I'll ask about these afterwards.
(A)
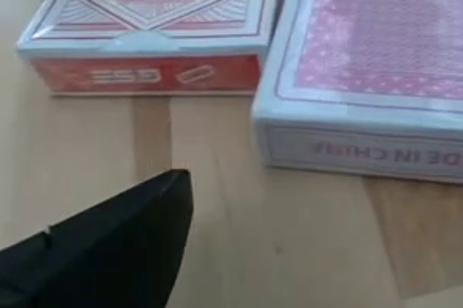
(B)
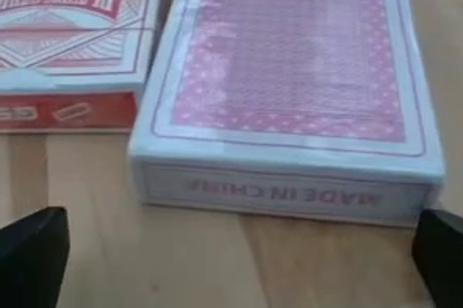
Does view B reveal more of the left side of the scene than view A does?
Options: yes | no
no
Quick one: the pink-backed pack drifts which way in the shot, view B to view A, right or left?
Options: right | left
right
